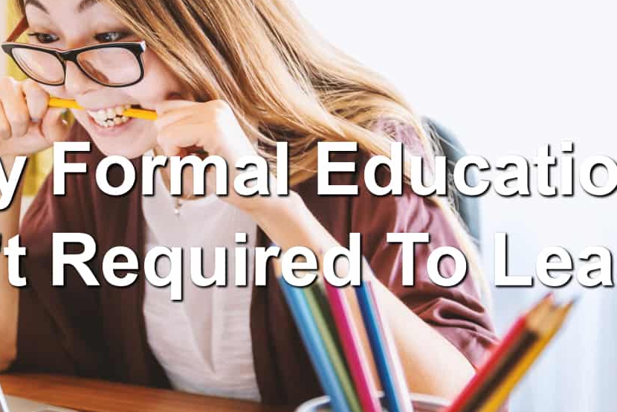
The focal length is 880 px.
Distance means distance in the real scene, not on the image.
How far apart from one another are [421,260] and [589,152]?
2.57 feet

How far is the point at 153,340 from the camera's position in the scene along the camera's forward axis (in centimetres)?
128

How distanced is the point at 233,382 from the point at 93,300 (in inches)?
11.1

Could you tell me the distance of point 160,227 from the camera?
4.27 feet

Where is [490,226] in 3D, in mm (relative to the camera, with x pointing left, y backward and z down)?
(-376, -1832, 43)

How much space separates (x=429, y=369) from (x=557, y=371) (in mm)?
983

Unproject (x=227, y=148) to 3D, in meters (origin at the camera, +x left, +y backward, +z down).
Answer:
(0.09, -0.93, -0.06)

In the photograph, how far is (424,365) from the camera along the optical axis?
0.89m

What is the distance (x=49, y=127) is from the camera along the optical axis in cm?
121

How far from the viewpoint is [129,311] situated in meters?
1.28

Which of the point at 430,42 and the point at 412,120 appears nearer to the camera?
the point at 412,120

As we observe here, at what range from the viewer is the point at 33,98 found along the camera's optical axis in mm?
1162

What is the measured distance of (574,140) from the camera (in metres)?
1.74

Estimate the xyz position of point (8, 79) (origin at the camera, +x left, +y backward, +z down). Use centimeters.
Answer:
(41, -117, -17)

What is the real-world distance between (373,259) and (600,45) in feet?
2.75

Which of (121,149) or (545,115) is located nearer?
(121,149)

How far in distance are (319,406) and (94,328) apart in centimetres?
97

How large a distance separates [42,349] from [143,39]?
0.46 meters

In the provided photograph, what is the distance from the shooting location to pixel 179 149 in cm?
100

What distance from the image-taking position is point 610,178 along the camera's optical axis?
1734mm
